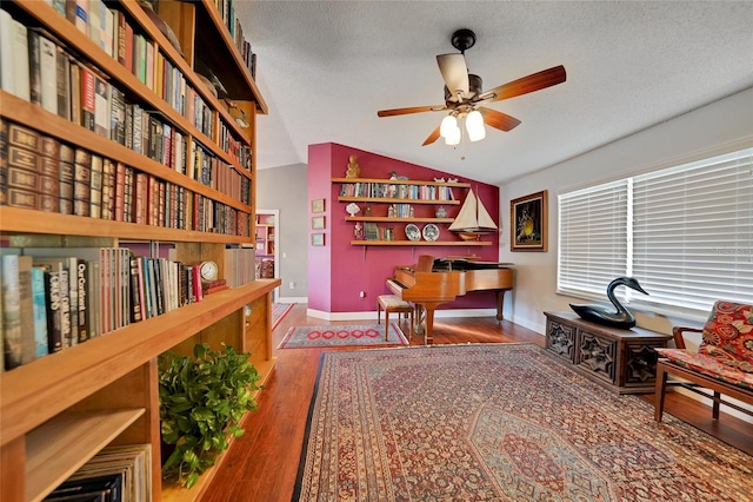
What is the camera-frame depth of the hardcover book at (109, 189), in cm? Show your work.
Edge pixels: (109, 160), (107, 219)
True size across the line of sight ≈ 19.5 cm
Apparent size = √((109 - 107)² + (219 - 160)²) = 59 px
Focal length ≈ 280 px
Depth = focal length × true size / apparent size = 280 × 19.5 / 59 = 92.5 cm
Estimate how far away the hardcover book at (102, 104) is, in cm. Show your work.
Edge pixels: (102, 78), (102, 136)
True size across the line of sight ≈ 17.9 cm
Apparent size = 136 - 78 = 58 px
Depth = focal length × true size / apparent size = 280 × 17.9 / 58 = 86.4 cm
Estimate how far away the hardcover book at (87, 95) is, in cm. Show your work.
Edge pixels: (88, 69), (88, 128)
True size across the line of sight ≈ 17.3 cm
Apparent size = 128 - 69 = 59 px
Depth = focal length × true size / apparent size = 280 × 17.3 / 59 = 82.1 cm
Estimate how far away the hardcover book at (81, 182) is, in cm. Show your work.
Edge pixels: (82, 149), (80, 215)
True size across the line of sight ≈ 19.3 cm
Apparent size = √((82 - 80)² + (215 - 149)²) = 66 px
Depth = focal length × true size / apparent size = 280 × 19.3 / 66 = 81.9 cm
